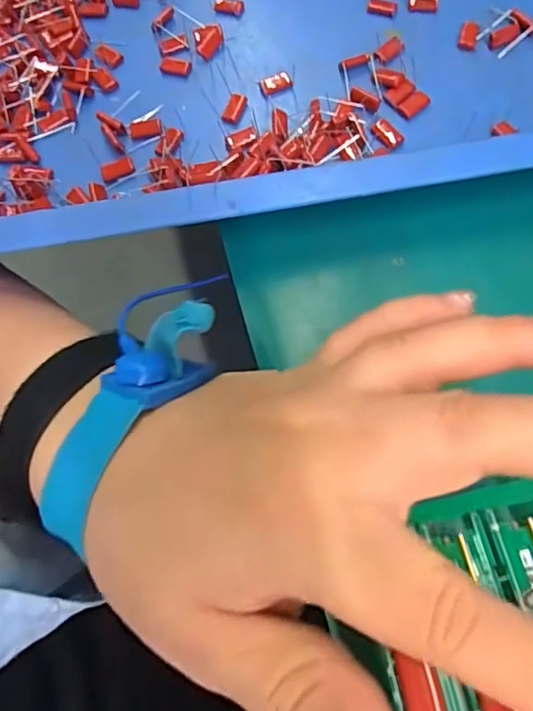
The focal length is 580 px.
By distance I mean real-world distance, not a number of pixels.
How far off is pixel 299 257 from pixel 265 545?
153 millimetres

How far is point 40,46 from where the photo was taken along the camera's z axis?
29.2 centimetres

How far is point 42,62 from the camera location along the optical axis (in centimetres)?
28.8

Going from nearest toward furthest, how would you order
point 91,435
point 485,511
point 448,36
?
point 485,511, point 91,435, point 448,36

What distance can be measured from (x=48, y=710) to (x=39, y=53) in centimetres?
29.1

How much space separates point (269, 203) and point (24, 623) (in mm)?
161

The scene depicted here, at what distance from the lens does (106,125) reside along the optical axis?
0.893ft

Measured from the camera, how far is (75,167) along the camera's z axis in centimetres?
27.2

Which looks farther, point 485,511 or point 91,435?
point 91,435

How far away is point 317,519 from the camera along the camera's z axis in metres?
0.143

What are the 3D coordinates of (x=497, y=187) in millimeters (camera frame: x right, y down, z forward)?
(104, -80, 248)

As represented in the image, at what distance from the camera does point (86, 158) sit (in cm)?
27.3

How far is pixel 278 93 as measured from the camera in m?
0.275

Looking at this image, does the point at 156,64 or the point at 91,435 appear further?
the point at 156,64

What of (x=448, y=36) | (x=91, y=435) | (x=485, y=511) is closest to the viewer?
(x=485, y=511)

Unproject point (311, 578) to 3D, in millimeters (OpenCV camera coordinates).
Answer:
(10, 45, 142)

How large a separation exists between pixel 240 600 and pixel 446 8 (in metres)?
0.291

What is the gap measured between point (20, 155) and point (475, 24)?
0.244 m

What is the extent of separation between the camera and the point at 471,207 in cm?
25.4

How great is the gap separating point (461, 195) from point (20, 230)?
190 millimetres

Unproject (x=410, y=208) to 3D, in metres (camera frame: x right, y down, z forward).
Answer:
(0.066, -0.071, 0.255)

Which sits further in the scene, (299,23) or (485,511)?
(299,23)

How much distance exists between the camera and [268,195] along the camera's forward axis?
226 mm
